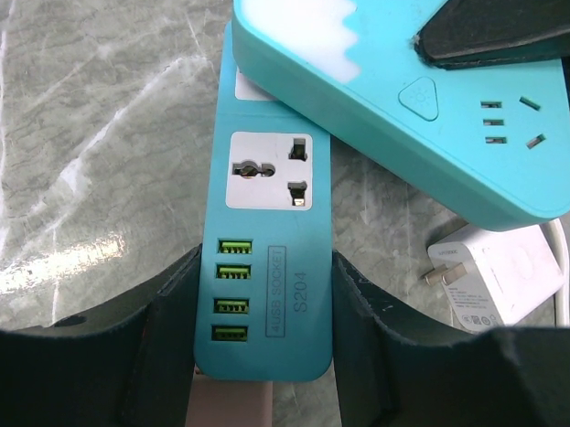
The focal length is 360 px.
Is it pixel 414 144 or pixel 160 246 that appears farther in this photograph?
pixel 160 246

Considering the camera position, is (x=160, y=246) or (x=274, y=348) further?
(x=160, y=246)

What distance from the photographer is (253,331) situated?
0.122 metres

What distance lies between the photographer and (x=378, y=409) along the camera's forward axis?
7.1 cm

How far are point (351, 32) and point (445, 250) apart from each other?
13.1 centimetres

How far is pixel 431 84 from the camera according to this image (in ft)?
0.399

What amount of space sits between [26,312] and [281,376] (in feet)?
0.353

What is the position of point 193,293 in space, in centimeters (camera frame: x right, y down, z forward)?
(-3.1, 2.7, 12.1)

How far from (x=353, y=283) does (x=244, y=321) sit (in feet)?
0.136

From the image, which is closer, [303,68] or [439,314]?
[303,68]

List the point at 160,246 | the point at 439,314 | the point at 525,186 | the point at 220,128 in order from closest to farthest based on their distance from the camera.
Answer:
the point at 525,186 < the point at 220,128 < the point at 160,246 < the point at 439,314

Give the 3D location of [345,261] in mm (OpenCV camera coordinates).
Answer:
(22, 17, 129)

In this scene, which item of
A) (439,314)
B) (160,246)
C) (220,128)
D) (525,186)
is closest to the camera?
(525,186)

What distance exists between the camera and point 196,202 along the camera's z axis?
17.4 cm

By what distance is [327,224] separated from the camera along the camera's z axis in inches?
5.16

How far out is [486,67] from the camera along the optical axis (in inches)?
4.87

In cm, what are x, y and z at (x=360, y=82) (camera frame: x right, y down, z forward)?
(2.5, -4.4, 12.0)

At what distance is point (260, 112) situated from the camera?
0.456ft

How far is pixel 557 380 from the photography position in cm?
3.1

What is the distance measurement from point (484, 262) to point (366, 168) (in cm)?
8.0

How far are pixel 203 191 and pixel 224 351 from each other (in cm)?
8.3

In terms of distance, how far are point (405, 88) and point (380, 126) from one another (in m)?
0.015

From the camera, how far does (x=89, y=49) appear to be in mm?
172
